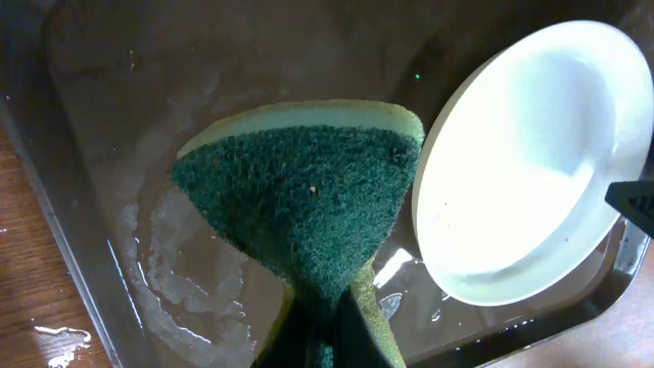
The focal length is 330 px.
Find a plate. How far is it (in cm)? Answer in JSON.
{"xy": [531, 153], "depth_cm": 22.8}
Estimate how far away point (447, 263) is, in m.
0.237
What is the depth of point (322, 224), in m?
0.078
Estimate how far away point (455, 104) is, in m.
0.187
